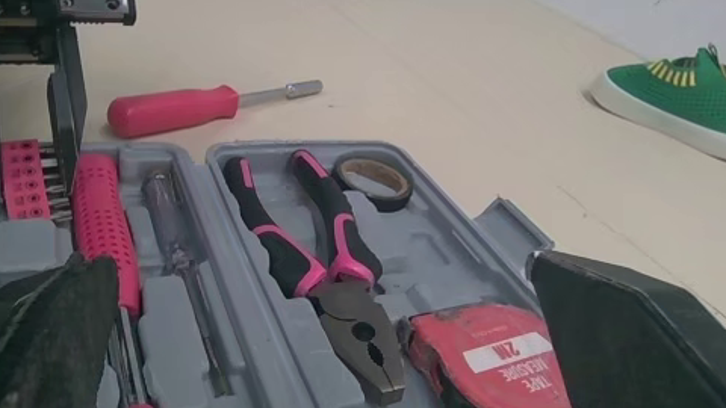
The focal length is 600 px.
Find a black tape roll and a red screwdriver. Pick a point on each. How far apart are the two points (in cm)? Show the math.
Black tape roll: at (351, 170), depth ≈ 33.3 cm
Red screwdriver: at (153, 114), depth ≈ 33.8 cm
Gap across the image ≈ 11.6 cm
Depth gap = 33.8 - 33.3 = 0.5 cm
Distance = √(gap across the image² + depth gap²) = √(11.6² + 0.5²) = 11.6 cm
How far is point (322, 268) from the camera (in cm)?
24.6
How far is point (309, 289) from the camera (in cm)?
24.0
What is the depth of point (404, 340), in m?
0.234
